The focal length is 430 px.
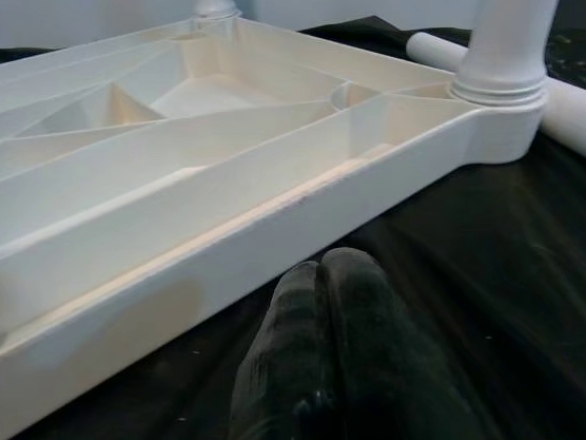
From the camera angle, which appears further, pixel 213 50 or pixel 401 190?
pixel 213 50

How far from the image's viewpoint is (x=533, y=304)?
0.140 meters

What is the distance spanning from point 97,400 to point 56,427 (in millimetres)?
12

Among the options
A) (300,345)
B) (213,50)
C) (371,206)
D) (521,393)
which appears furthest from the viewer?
(213,50)

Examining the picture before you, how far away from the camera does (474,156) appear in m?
0.209

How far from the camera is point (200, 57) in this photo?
13.96 inches

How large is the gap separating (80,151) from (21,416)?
106 millimetres

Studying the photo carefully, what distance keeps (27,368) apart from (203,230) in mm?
79

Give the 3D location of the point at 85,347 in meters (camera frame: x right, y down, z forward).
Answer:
(-0.061, 0.038, 0.126)

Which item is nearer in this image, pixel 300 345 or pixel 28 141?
pixel 300 345

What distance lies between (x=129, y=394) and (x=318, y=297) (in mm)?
92

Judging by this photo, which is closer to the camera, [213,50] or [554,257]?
[554,257]

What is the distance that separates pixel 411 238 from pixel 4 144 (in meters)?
0.198

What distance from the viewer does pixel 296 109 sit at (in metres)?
0.247

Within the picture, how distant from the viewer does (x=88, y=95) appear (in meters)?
0.250

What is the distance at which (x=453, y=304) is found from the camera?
0.480 feet

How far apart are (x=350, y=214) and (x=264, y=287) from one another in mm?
49

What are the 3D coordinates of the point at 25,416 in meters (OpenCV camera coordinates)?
(-0.076, 0.056, 0.122)

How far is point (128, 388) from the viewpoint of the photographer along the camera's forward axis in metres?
0.135

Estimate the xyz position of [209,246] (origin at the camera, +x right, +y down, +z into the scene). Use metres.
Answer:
(-0.028, 0.009, 0.142)

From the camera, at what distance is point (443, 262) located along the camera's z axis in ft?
0.524

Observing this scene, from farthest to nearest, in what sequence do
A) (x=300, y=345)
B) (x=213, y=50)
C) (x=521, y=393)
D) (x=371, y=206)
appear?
(x=213, y=50) > (x=371, y=206) > (x=521, y=393) > (x=300, y=345)

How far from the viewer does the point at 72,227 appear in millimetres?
145
